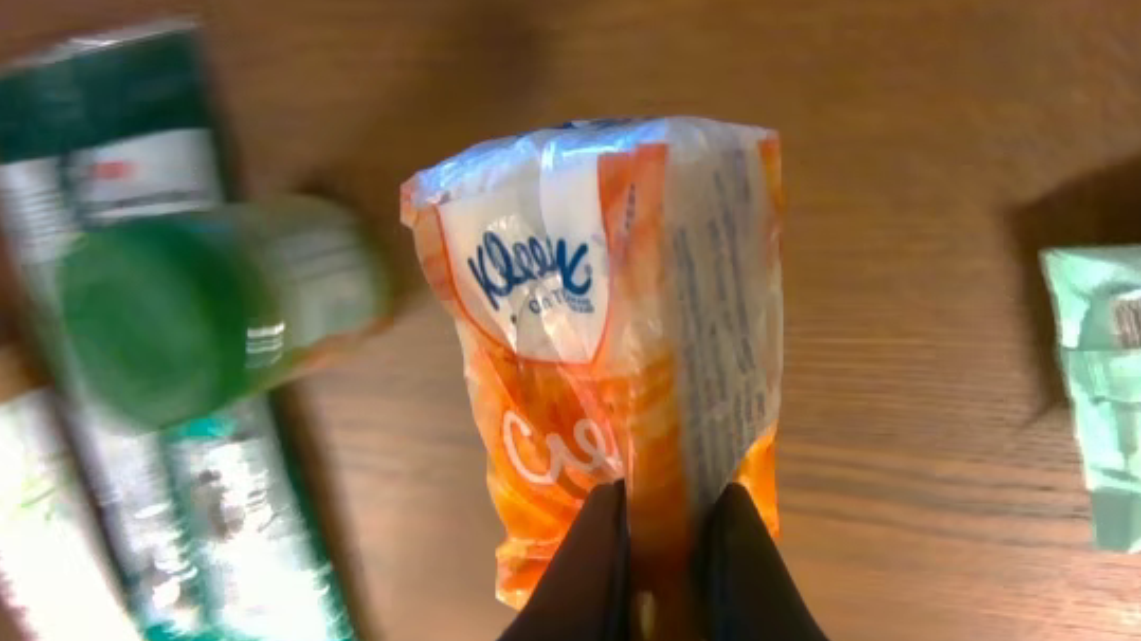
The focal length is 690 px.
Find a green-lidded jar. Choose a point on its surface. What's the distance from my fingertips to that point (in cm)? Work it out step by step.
Where the fingertips would meet: pixel (657, 524), depth ≈ 9.5 cm
Green-lidded jar: pixel (221, 295), depth ≈ 20.5 cm
Ahead = object depth − fingertip depth = 20.5 − 9.5 = 11.0 cm
Right of the fingertips ≈ -13.1 cm
Down from the fingertips ≈ -2.8 cm
Distance = √(ahead² + right² + down²) = √(11.0² + (-13.1)² + (-2.8)²) = 17.3 cm
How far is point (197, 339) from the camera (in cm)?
20.0
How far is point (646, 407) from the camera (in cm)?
7.5
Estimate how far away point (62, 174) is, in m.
0.30
